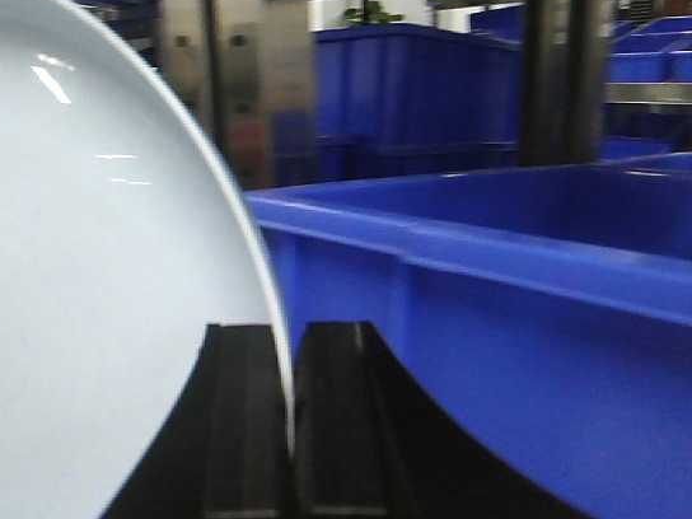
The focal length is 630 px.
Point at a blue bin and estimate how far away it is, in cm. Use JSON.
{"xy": [396, 82], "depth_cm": 86.7}
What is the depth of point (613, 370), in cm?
20.5
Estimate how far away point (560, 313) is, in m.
0.216
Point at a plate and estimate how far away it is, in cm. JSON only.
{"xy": [69, 234], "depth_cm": 15.8}
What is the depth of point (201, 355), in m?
0.103
